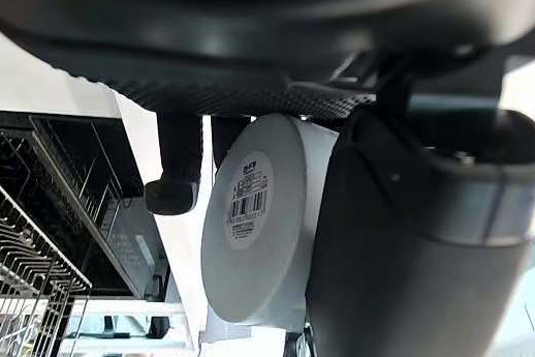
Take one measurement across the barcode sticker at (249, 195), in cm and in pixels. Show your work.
True size ≈ 3.1 cm
Edge pixels: (238, 249), (259, 152)
Size in the image = sqrt((259 - 238)^2 + (249 - 152)^2) = 99 px
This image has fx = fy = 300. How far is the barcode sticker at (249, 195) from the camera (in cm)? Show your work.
Depth = focal length * true size / size in the image = 300 * 3.1 / 99 = 9.4 cm
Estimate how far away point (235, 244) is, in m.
0.095
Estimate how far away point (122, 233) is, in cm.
49.8
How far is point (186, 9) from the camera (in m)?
0.042
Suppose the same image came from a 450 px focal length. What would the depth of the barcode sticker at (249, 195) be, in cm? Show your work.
Depth = focal length * true size / size in the image = 450 * 3.1 / 99 = 14.1 cm
